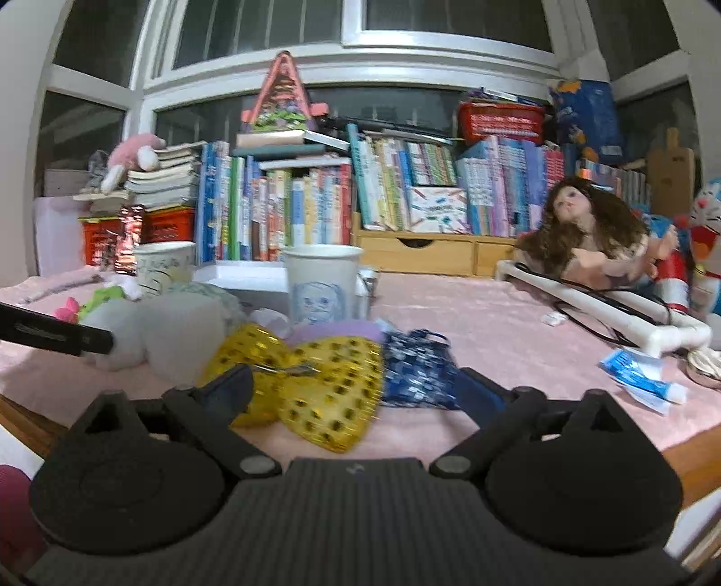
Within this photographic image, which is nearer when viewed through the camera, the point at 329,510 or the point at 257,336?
the point at 329,510

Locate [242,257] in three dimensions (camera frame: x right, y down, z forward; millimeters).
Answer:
(-256, -67, 720)

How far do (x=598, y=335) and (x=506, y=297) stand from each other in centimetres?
17.9

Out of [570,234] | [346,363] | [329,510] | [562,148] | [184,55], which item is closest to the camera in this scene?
[329,510]

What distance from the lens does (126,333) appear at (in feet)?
0.732

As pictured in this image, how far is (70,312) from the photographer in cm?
24.7

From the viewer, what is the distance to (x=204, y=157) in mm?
653

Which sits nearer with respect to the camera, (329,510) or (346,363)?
(329,510)

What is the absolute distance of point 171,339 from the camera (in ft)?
0.628

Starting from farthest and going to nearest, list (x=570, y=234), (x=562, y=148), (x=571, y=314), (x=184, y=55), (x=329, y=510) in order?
(x=184, y=55), (x=562, y=148), (x=570, y=234), (x=571, y=314), (x=329, y=510)

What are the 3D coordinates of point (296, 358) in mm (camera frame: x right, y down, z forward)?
(-35, 40, 188)

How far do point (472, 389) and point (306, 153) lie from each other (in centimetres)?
67.1

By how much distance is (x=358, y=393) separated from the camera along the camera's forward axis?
0.165 metres

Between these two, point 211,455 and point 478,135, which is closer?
point 211,455

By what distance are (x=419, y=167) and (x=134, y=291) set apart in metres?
0.612

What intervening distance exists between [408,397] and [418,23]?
109.4 cm

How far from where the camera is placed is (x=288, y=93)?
71.9 centimetres

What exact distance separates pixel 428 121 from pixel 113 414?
100.5cm

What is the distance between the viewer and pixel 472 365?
26.5cm

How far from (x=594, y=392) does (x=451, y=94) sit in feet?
3.243

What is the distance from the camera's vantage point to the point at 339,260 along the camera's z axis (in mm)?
275

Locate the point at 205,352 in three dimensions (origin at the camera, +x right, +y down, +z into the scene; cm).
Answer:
(-10.0, 4.3, 20.3)

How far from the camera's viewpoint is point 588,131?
564 millimetres
